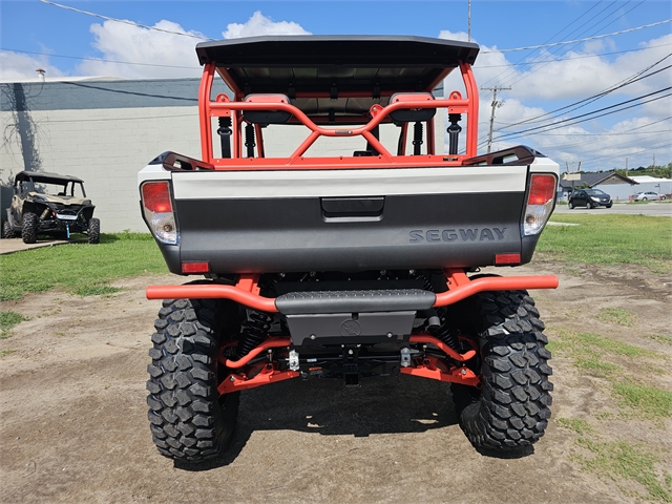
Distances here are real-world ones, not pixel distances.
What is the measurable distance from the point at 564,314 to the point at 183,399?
173 inches

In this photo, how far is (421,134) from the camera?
4.08 metres

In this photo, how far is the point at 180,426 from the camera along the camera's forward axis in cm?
241

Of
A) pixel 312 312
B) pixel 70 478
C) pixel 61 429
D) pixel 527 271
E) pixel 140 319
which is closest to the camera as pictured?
pixel 312 312

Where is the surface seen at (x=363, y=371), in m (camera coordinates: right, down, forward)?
(0.14, 0.60, 2.46)

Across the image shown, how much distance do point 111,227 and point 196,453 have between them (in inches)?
615

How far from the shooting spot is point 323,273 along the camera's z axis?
271 cm

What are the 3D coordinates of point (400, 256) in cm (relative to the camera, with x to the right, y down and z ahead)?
(30, 2, 224)

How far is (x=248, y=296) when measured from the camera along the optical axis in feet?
6.96

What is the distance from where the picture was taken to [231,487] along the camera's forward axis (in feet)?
7.91

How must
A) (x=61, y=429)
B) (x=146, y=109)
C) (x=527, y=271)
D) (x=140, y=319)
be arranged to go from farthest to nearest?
(x=146, y=109), (x=527, y=271), (x=140, y=319), (x=61, y=429)

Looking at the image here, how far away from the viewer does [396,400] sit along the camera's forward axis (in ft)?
10.9

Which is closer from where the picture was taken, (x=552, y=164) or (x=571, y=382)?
(x=552, y=164)

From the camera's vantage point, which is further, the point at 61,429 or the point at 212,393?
the point at 61,429

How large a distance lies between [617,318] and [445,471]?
11.7 ft

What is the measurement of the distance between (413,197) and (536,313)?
99 cm

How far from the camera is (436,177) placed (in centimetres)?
215

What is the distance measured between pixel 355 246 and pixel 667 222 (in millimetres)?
19531

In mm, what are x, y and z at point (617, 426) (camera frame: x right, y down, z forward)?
(1665, 1033, 2883)

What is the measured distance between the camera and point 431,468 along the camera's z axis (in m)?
2.53

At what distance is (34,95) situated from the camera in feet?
51.9

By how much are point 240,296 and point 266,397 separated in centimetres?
156

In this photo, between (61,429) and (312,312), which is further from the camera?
(61,429)
